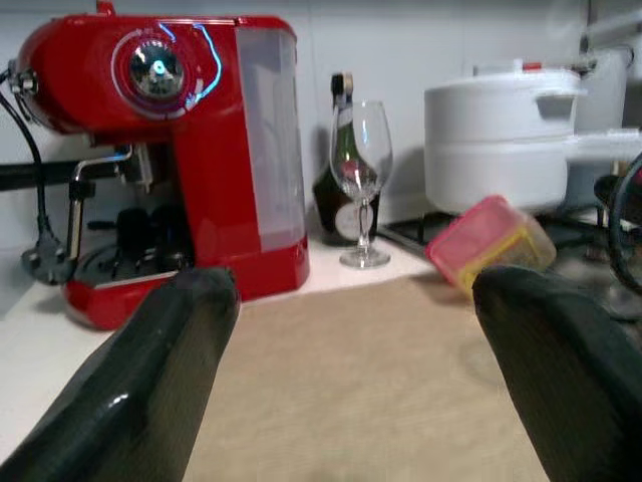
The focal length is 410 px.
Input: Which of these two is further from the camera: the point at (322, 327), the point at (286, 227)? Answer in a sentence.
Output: The point at (286, 227) is deeper.
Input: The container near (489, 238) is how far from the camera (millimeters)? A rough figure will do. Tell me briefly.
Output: Approximately 355 millimetres.
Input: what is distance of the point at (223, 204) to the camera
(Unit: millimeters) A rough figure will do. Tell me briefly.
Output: Close to 390 millimetres.
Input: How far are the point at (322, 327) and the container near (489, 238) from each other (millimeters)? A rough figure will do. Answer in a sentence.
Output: I get 165 millimetres.
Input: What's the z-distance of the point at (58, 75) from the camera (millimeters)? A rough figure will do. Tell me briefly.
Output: Estimated at 320 millimetres.
